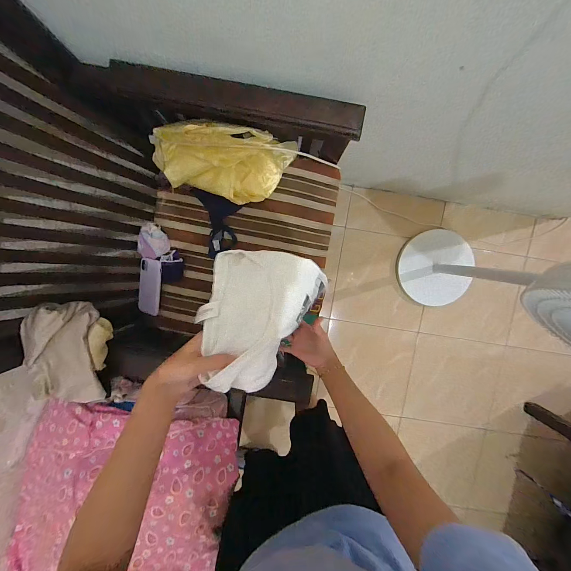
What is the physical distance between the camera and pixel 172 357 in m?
0.327

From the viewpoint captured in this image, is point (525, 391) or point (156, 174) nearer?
point (156, 174)

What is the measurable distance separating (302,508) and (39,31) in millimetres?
1123

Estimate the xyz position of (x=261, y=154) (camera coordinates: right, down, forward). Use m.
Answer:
(-0.059, -0.323, 0.653)

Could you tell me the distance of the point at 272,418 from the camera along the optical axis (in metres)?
1.249

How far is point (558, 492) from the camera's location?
3.119ft

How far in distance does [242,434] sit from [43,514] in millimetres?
729

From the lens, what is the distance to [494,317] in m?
1.116

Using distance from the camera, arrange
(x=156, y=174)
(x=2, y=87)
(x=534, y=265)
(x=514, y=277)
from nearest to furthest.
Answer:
(x=2, y=87)
(x=156, y=174)
(x=514, y=277)
(x=534, y=265)

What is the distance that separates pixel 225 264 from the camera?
36.5cm

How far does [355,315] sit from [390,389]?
35.4cm

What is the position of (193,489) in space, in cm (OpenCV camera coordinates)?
(-21.0, 46.3, 60.0)

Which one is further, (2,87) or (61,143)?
(61,143)

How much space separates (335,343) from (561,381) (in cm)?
93.1

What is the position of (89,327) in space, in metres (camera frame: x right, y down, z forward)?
(-0.396, 0.085, 0.535)

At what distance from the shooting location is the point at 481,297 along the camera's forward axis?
3.550 feet

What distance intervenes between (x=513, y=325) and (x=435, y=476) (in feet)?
2.613

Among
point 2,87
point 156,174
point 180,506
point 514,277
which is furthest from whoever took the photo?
point 514,277

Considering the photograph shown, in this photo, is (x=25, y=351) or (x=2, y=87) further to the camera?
(x=25, y=351)

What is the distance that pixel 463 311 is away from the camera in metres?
1.147

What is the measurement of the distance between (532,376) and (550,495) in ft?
1.395

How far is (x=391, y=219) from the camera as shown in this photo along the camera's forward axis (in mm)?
1098

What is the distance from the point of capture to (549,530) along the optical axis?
3.214 feet
